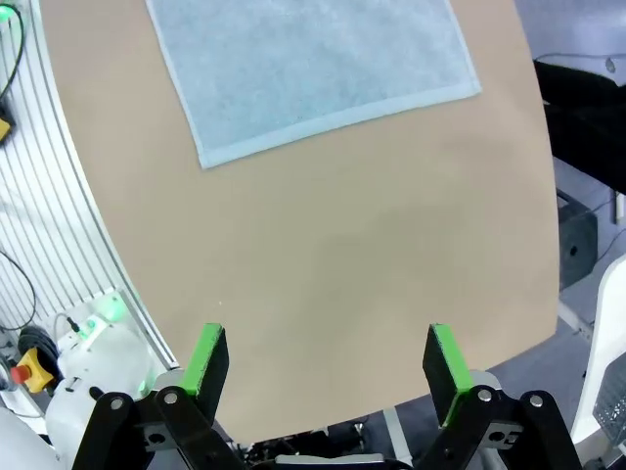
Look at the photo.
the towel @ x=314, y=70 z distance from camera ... 35.9 centimetres
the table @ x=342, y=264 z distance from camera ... 43.8 centimetres
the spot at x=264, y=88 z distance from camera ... 36.3 centimetres
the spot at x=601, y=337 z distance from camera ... 54.9 centimetres
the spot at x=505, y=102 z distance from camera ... 38.3 centimetres
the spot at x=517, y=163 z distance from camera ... 41.0 centimetres
